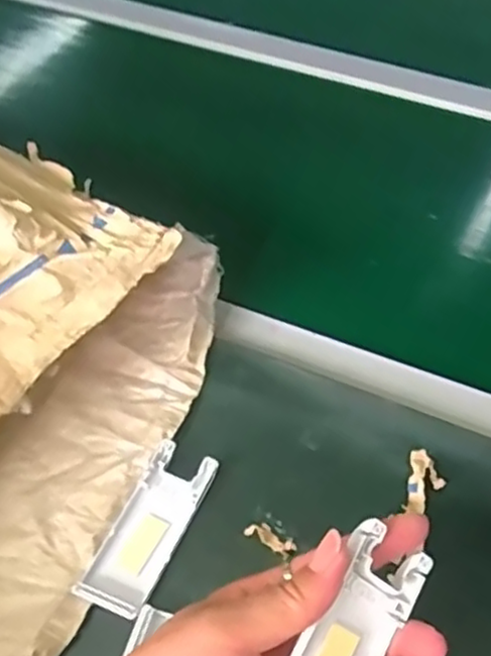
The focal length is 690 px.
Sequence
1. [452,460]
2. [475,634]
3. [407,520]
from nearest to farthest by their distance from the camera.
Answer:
[407,520]
[475,634]
[452,460]

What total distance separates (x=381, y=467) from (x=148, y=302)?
0.658ft

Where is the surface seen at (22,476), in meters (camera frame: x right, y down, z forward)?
(-0.139, 0.097, 0.445)

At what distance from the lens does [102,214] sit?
0.414 meters

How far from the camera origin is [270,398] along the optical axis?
1.490ft

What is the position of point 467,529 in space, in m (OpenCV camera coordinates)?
(0.136, 0.124, 0.397)

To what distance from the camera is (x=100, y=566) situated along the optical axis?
1.286ft

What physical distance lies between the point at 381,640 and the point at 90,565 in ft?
0.620

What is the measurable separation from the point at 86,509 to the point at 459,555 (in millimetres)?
228

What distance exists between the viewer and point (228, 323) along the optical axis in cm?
50.6

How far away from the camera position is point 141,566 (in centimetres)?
39.3

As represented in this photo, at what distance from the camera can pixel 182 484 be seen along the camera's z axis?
421mm

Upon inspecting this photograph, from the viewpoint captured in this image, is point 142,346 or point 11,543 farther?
point 142,346

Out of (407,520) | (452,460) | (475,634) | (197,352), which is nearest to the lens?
(407,520)

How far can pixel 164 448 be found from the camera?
430 millimetres

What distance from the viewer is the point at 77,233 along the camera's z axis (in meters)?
0.405

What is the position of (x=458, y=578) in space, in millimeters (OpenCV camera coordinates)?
(127, 150, 384)

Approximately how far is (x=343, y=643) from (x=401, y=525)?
0.055m

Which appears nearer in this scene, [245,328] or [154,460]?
[154,460]

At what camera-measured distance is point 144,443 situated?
444mm

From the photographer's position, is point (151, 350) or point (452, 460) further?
point (151, 350)

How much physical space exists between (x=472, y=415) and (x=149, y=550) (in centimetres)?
21.9

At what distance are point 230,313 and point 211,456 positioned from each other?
127 mm
